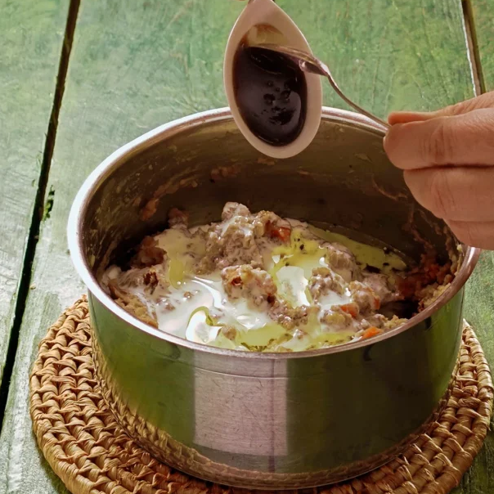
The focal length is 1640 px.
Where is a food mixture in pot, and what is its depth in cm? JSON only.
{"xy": [267, 283], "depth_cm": 79.4}
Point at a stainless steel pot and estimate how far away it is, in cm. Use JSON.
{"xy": [262, 386], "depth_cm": 69.5}
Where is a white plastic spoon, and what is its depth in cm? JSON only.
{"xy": [262, 35], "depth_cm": 75.6}
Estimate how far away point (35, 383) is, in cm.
78.8
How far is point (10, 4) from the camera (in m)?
1.081
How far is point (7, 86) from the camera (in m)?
1.002
